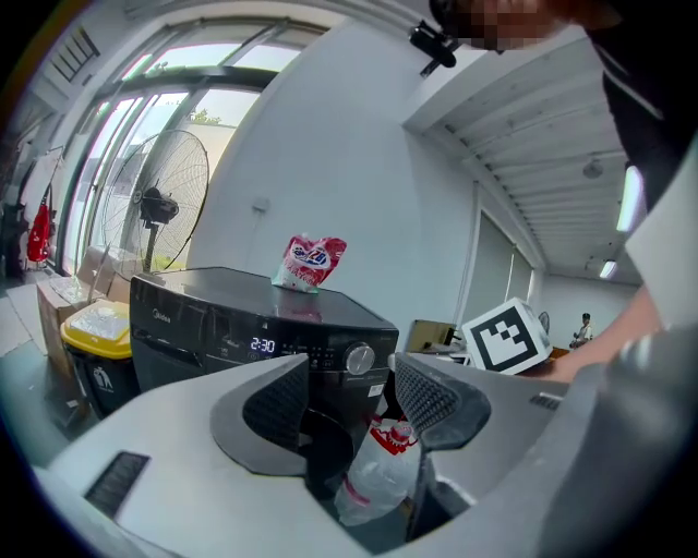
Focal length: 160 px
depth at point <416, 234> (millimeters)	1287
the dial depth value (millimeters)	303
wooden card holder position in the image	can't see any wooden card holder
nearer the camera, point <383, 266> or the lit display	lit display
